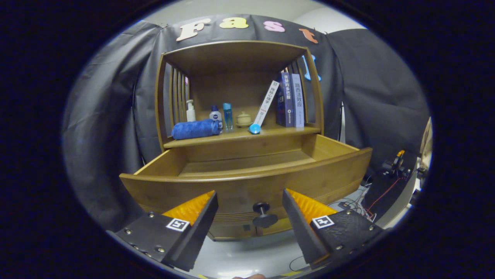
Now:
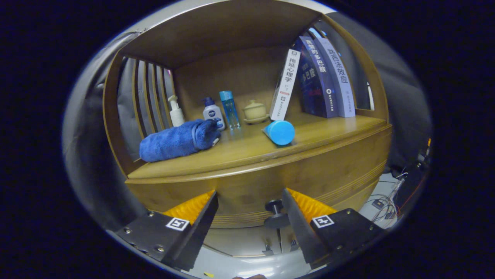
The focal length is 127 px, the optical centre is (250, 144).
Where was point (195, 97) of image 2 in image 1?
[202, 102]
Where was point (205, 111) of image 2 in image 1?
[211, 114]
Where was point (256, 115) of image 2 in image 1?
[244, 121]
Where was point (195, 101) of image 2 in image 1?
[202, 105]
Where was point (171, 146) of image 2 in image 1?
[199, 130]
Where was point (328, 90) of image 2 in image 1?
[289, 111]
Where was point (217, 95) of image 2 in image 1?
[221, 105]
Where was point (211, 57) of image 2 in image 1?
[220, 75]
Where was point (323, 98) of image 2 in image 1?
[285, 115]
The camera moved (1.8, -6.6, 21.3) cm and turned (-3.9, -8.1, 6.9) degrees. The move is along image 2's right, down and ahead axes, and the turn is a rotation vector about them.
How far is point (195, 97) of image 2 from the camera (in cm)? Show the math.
In image 1: (202, 102)
Lens distortion: too large to triangulate
Depth: about 43.1 cm
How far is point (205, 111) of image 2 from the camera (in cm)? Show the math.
In image 1: (211, 114)
Lens distortion: too large to triangulate
Depth: about 38.6 cm
